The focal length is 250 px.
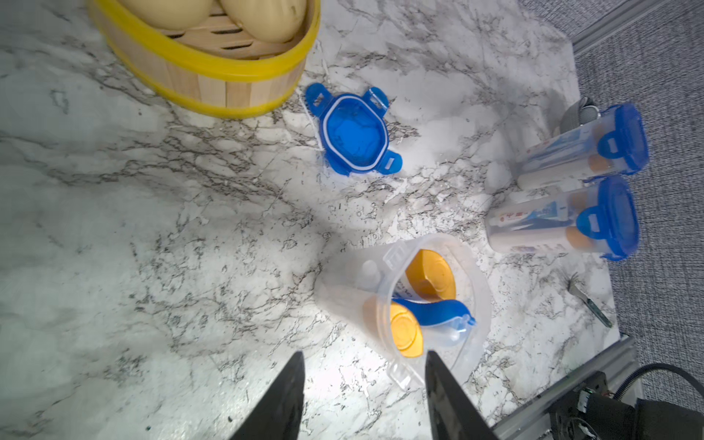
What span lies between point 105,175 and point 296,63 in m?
0.159

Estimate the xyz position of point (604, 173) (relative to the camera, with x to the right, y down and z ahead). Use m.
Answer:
(0.332, -0.064, 0.333)

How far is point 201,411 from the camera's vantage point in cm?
18.7

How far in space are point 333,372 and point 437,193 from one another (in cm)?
23.7

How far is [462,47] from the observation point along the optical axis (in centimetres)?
39.3

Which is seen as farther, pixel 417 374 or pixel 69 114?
pixel 69 114

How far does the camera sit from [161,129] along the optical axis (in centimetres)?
19.3

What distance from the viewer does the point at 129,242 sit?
0.177 m

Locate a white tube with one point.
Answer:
(369, 268)

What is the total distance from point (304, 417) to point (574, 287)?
21.19 inches

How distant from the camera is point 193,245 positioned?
0.641ft

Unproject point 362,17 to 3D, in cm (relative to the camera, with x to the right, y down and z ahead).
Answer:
(0.3, -23.7, 30.2)

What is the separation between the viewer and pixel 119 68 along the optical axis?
0.185 m

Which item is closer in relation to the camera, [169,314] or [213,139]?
[169,314]

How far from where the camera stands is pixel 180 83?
0.178 m

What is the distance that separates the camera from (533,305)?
0.412 m

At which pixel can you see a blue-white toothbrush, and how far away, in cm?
(439, 314), 13.1 cm

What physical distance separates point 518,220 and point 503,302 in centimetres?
12.4

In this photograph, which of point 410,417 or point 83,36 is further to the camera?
point 410,417
